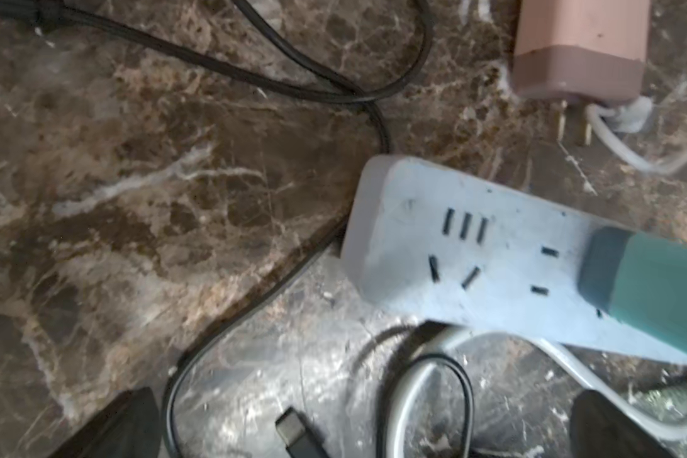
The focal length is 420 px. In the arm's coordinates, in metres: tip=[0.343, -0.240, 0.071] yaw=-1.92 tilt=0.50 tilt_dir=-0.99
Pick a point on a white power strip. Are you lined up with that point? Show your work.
White power strip: pixel (463, 250)
Where the gripper would land: (307, 312)
Offset right in the image ≈ 0.043 m
Offset up in the image ≈ 0.025 m
Image right, in the arm's axes = (cos(yaw), sin(yaw)) = (cos(-1.92), sin(-1.92)) = (-0.342, -0.940)
Image up, in the arm's axes = (-sin(yaw), cos(yaw)) = (0.940, -0.342)
Move = offset right × image right + offset up × image up = 0.043 × (-0.342, -0.940) + 0.025 × (0.940, -0.342) = (0.009, -0.049) m
Target = tip + move = (0.343, -0.240) + (0.009, -0.049) = (0.352, -0.289) m
Length of the move = √(0.009² + (-0.049)²) = 0.050 m
Lined up (within 0.02 m)? 0.050 ≥ 0.02, so no
